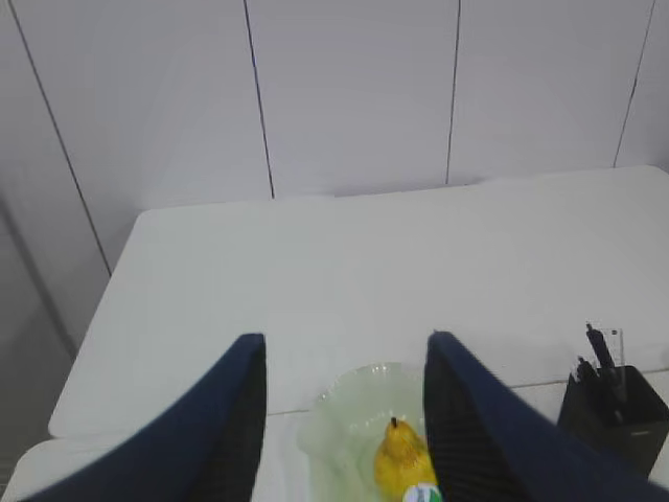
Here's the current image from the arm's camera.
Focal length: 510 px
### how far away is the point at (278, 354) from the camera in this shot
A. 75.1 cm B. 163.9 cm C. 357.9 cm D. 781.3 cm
A

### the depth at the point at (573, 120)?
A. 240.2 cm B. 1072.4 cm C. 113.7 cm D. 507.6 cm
C

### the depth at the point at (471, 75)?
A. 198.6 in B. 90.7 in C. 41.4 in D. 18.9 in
C

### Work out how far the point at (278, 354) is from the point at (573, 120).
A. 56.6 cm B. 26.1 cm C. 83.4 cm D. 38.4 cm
C

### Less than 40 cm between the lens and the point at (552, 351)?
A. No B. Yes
A

